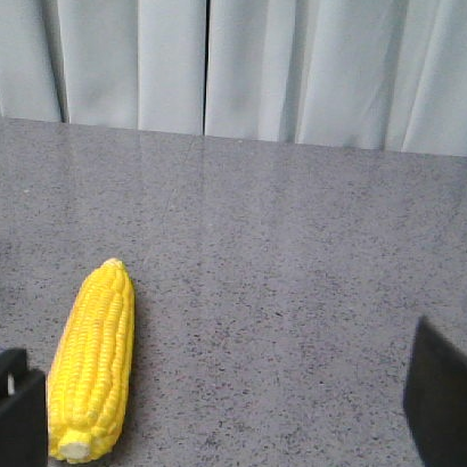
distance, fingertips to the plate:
not in view
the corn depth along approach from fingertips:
0.20 metres
